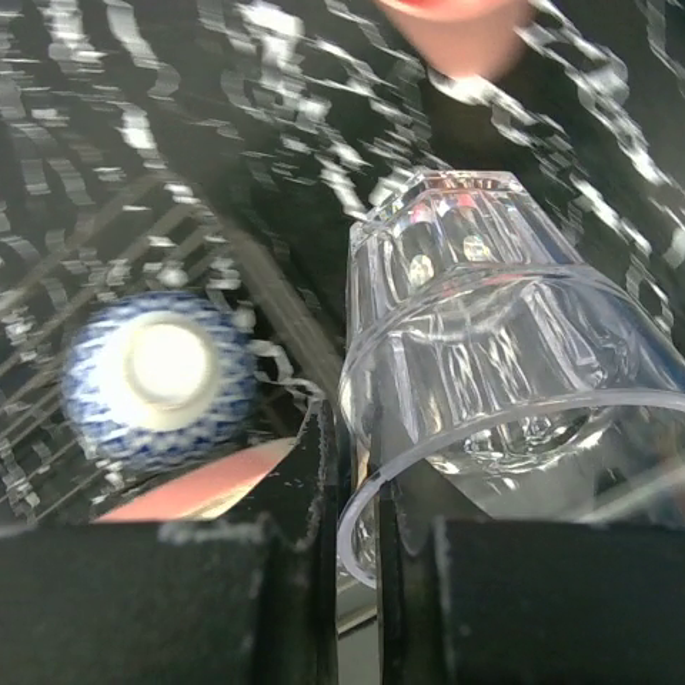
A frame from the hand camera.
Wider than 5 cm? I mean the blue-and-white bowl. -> Yes
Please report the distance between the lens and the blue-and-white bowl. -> 30.5 cm
